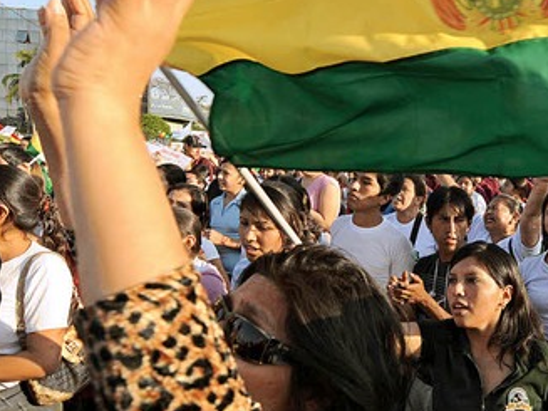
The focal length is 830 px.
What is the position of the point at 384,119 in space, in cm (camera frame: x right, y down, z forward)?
(33, -26, 249)

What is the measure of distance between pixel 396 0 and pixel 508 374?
1696 mm

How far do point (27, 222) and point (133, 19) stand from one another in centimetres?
282

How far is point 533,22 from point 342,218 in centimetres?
344

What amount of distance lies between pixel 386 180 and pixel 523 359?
3.14 m

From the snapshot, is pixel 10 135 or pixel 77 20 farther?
pixel 10 135

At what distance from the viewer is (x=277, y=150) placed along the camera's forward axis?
2560mm

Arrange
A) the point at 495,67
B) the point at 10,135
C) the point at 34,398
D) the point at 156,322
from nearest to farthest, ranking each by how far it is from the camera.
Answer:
the point at 156,322 < the point at 495,67 < the point at 34,398 < the point at 10,135

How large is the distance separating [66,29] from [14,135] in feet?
64.6

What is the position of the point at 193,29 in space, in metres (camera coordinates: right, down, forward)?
(-0.25, -0.55, 2.62)

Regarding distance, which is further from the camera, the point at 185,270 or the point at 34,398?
the point at 34,398

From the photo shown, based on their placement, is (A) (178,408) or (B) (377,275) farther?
(B) (377,275)

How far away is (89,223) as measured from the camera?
104 centimetres

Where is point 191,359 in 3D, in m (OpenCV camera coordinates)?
(-0.10, 0.19, 1.06)

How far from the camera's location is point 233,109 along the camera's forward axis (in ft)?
8.53

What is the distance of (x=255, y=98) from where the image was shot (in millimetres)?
2594

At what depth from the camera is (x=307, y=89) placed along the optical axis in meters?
2.55

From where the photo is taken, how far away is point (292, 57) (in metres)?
2.55

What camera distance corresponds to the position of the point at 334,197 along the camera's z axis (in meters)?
7.03

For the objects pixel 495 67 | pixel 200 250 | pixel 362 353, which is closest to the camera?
pixel 362 353

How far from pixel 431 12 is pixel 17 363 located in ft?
6.64

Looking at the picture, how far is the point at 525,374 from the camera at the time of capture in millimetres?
3308

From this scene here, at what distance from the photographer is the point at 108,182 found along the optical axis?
1042 mm
